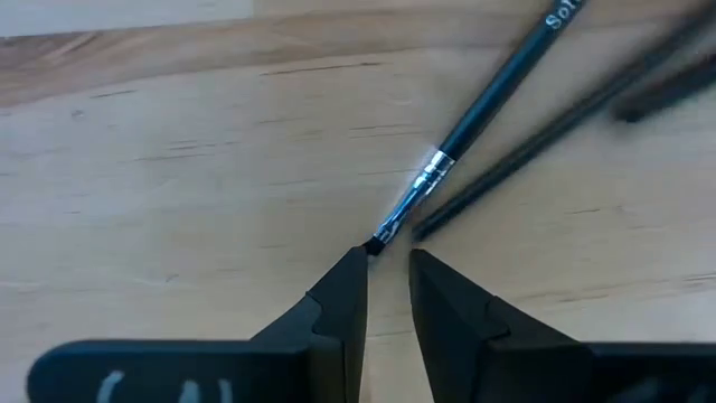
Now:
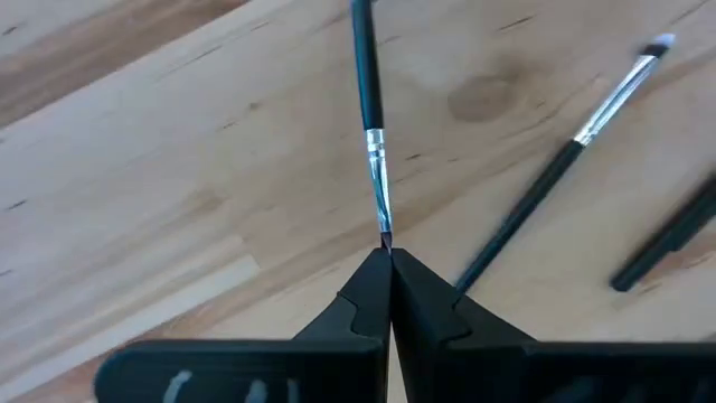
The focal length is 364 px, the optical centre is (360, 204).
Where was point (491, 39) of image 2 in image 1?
out of view
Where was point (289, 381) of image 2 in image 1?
on the gripper
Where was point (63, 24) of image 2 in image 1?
out of view
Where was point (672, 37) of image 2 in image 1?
out of view
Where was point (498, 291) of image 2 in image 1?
[581, 210]
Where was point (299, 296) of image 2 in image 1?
[301, 86]
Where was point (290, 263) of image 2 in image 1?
[310, 18]
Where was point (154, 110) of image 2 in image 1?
out of view
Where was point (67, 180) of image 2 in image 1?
out of view
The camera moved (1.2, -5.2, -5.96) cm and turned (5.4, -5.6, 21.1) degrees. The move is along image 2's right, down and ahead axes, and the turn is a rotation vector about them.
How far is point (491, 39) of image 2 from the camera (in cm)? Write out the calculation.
In image 1: out of view, so can't triangulate
Depth ≈ 13.2 cm
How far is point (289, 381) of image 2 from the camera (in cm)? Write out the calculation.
In image 1: it moves with the camera, so can't triangulate
Depth ≈ 3.5 cm
